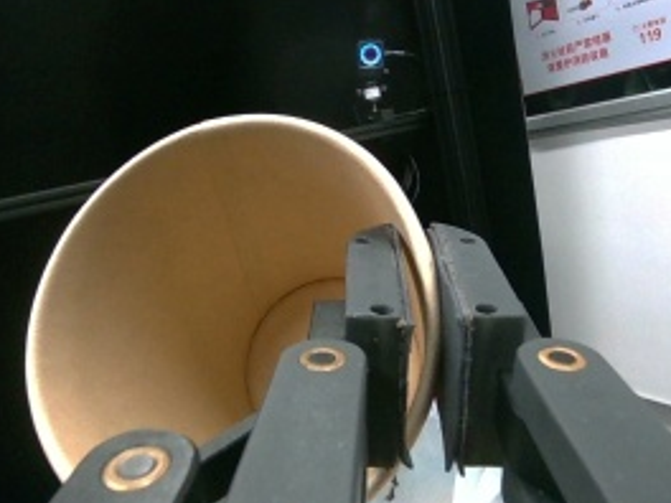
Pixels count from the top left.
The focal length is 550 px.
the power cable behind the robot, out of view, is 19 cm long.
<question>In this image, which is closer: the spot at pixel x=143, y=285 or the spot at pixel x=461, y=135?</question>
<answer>spot at pixel x=143, y=285</answer>
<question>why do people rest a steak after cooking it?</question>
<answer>resting lets the juices settle so less runs out when you cut it.</answer>
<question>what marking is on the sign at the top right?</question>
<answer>it has red printed characters and the number 119.</answer>
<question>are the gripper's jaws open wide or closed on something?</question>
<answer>they're closed, pinching the rim between them.</answer>
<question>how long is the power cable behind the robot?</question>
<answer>19 cm</answer>
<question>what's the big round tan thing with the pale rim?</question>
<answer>a paper cup or tub</answer>
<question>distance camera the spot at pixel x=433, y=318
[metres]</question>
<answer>0.09</answer>
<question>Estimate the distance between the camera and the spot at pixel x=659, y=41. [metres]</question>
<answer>1.25</answer>
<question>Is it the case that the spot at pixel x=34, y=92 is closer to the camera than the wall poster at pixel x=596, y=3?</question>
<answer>Yes.</answer>
